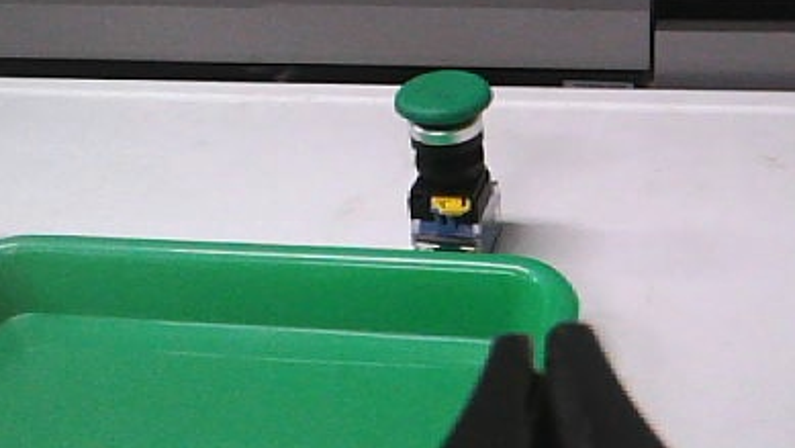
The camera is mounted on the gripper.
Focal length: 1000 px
- Estimate the left/right move needed to align the gripper with the green button seen at <442, 99>.
[A] 40 mm to the right
[B] 40 mm to the left
- B
- In the gripper's own frame, what is the left/right and up/down move toward the green tray seen at <152, 436>?
[A] 134 mm to the right, 148 mm down
[B] 134 mm to the left, 148 mm down
[C] 134 mm to the left, 148 mm up
[D] 134 mm to the right, 148 mm up
- B
- If the gripper moves 400 mm in the direction it points, is it still short of the green button seen at <442, 99>, or not?
[A] Yes
[B] No
- B
